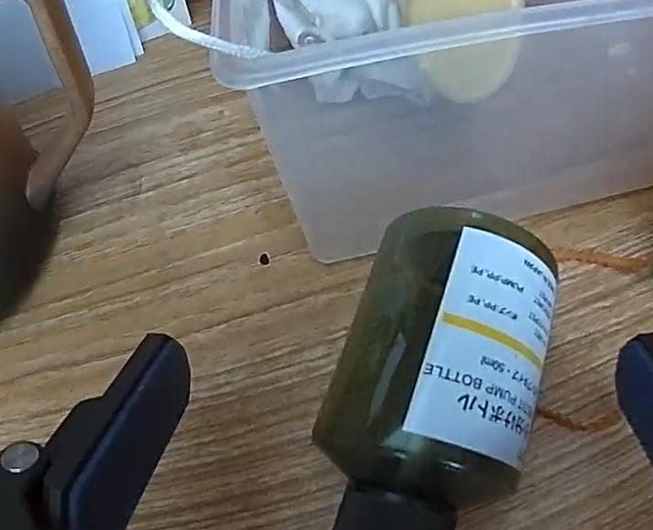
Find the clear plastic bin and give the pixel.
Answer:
(312, 51)

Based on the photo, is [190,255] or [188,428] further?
[190,255]

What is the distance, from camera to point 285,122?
0.106 meters

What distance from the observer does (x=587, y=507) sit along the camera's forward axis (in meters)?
0.112

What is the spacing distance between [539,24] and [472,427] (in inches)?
2.87

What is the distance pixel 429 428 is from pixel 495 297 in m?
0.028

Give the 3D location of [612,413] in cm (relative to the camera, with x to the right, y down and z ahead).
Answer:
(6.8, 3.9, 12.2)

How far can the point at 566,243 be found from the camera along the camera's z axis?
0.487 ft

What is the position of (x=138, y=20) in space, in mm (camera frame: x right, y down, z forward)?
(-85, -102, 219)

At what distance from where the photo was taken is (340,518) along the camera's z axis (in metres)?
0.097

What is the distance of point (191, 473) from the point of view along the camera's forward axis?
132 mm

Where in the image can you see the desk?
[220, 180]

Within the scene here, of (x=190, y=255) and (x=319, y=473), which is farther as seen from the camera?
(x=190, y=255)

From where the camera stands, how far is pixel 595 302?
0.452ft

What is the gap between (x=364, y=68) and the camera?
0.095 meters

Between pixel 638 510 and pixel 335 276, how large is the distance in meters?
0.100

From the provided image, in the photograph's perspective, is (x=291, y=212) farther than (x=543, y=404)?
Yes

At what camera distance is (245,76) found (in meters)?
0.092

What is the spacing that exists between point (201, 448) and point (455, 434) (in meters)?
0.072
